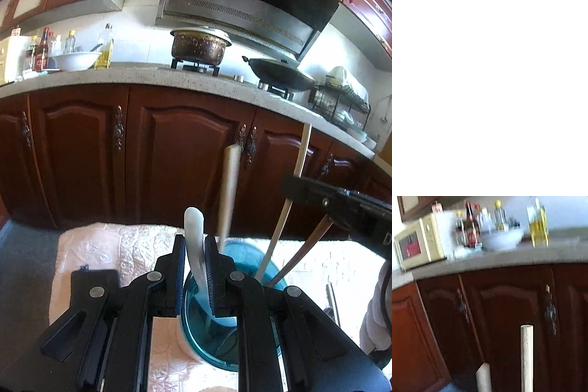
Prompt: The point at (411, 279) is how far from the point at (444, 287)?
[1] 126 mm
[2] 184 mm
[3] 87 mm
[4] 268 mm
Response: [4]

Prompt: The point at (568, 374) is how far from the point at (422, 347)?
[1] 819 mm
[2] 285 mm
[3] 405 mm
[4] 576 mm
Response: [1]

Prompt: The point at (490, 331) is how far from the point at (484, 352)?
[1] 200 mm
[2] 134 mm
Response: [2]

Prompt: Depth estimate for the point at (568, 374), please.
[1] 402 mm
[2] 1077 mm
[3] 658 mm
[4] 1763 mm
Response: [3]

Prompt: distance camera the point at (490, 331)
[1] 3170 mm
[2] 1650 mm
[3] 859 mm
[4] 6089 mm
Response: [3]

